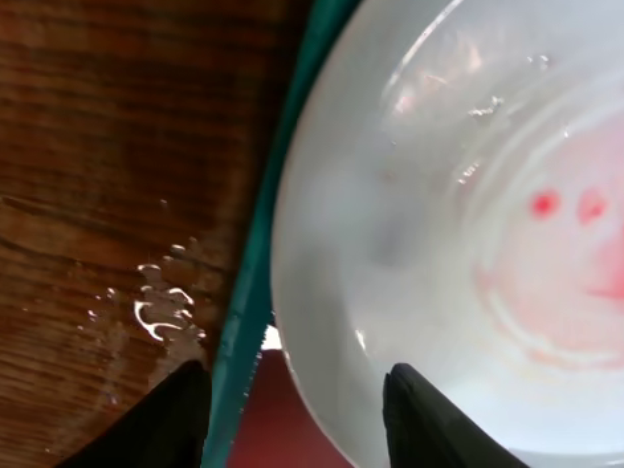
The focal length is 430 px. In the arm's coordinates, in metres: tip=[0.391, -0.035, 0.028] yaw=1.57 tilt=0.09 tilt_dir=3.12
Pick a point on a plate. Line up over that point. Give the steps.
Plate: pixel (498, 241)
Where the gripper would land: (294, 350)
Gap right in the picture: about 0.051 m
Gap up in the picture: about 0.024 m
Picture right, in the arm's axes = (cos(yaw), sin(yaw)) = (cos(1.57), sin(1.57)) = (0.001, 1.000)
Picture up, in the arm's axes = (-sin(yaw), cos(yaw)) = (-1.000, 0.001)
Move = gap right * picture right + gap up * picture up = 0.051 * (0.001, 1.000) + 0.024 * (-1.000, 0.001) = (-0.024, 0.051) m
New position = tip + move = (0.391, -0.035) + (-0.024, 0.051) = (0.367, 0.016) m
Distance to move = sqrt((-0.024)^2 + 0.051^2) = 0.056 m
Lined up already (within 0.02 m)? 0.056 >= 0.02, so no
